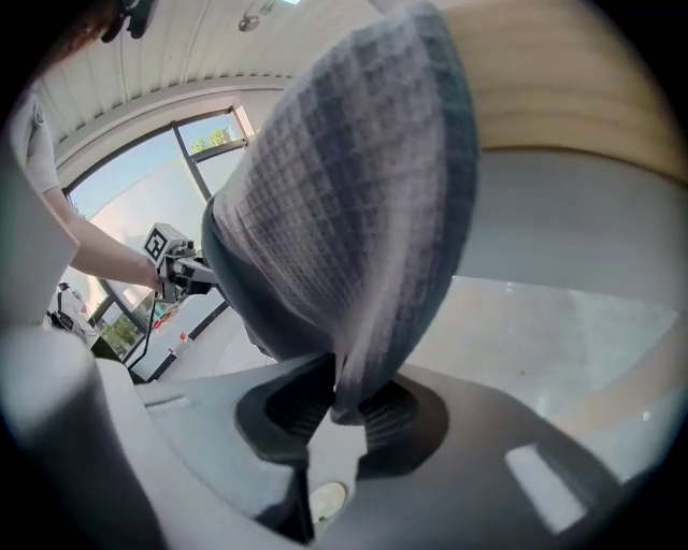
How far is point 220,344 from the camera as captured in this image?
4.079 ft

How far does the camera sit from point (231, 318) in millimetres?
1539

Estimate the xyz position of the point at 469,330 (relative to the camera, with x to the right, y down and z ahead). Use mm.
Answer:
(544, 240, 595)

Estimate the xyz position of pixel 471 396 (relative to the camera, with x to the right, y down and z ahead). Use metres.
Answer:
(0.437, 0.422, 0.399)

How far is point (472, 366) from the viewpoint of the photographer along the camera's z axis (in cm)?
47.8

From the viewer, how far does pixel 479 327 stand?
1.911 feet

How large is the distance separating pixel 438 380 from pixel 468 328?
28.1 centimetres

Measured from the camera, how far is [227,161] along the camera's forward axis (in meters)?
1.737

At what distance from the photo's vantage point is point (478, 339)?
1.784 feet

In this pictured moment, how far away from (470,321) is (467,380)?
0.904 feet

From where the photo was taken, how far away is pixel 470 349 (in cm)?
53.0

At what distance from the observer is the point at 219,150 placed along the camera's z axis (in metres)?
1.587

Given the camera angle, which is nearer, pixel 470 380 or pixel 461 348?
pixel 470 380

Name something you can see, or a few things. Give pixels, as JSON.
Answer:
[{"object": "robe", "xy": [355, 214]}]

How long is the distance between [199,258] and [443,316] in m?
0.929

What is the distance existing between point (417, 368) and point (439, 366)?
0.277ft
